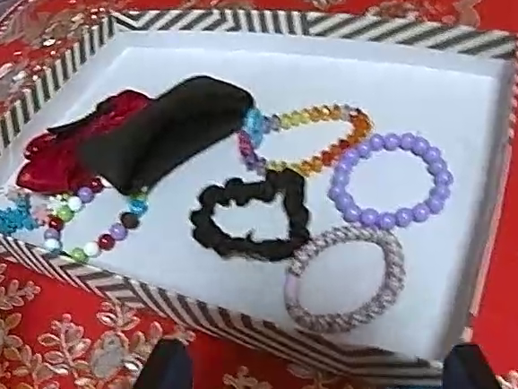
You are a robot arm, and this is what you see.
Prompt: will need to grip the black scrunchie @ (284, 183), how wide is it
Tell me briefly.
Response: Close to 0.063 m.

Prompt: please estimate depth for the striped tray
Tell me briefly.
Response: Approximately 0.216 m.

